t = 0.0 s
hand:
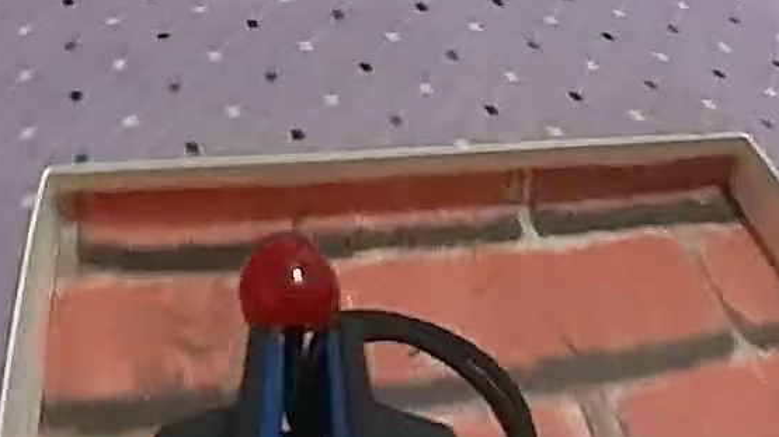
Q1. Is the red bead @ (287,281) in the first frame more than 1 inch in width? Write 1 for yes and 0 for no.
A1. 0

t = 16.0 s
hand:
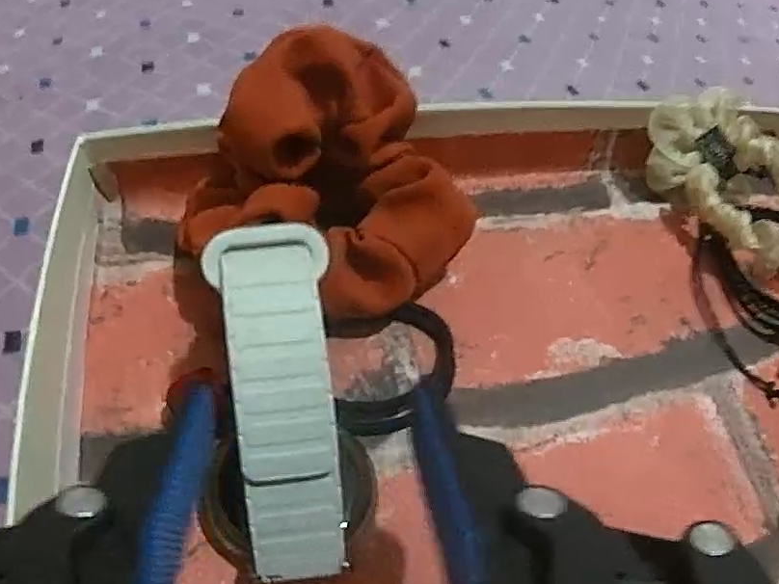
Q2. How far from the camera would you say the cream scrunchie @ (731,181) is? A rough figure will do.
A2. 8 inches

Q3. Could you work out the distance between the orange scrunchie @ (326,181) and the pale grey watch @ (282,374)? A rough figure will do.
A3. 3 inches

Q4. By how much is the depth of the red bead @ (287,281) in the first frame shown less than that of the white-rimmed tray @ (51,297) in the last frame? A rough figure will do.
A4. 1 inch

